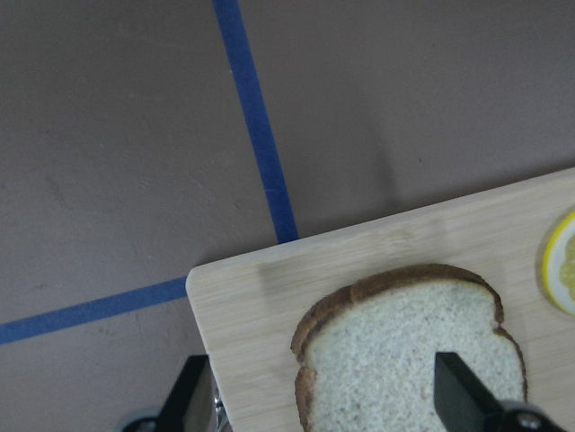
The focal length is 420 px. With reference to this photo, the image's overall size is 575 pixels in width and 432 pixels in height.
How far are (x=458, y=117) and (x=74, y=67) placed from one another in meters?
0.17

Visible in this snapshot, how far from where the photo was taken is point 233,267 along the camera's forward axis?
18.2 cm

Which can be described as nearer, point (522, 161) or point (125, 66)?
point (125, 66)

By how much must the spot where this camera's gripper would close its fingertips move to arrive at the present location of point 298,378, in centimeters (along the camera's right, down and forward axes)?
(-0.7, 1.7, 3.2)

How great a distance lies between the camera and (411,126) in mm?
187

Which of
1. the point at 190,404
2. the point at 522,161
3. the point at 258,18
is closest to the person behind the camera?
the point at 190,404

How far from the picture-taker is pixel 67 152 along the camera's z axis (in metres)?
0.18

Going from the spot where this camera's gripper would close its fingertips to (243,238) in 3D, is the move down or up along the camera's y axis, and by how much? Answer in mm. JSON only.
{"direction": "up", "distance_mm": 47}

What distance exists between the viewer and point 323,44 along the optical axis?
177 mm

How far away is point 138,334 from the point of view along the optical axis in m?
0.20

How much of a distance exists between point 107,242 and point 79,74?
0.07 meters

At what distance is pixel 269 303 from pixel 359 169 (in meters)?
0.07

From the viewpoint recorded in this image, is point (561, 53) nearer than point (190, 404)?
No

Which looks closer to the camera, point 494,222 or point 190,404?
point 190,404

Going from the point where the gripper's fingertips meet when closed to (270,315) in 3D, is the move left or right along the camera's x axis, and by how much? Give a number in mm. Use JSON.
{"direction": "left", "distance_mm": 20}

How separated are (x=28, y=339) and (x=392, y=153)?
0.19 metres

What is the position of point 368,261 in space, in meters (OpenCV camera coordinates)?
(0.035, 0.020, 0.184)

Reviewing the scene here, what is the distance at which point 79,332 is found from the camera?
0.20 m

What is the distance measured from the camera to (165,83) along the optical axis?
0.18m

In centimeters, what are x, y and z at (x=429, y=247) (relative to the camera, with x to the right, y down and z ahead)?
(6.2, 1.4, 18.4)

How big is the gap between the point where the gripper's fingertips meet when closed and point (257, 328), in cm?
3.9

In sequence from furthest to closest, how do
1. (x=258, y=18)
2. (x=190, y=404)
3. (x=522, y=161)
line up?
(x=522, y=161) > (x=258, y=18) > (x=190, y=404)

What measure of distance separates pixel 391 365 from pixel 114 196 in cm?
14.3

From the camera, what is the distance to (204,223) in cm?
19.1

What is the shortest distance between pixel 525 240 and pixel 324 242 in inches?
3.53

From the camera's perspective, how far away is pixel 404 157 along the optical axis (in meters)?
0.19

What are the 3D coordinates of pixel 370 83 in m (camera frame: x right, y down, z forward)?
(0.035, -0.058, 0.182)
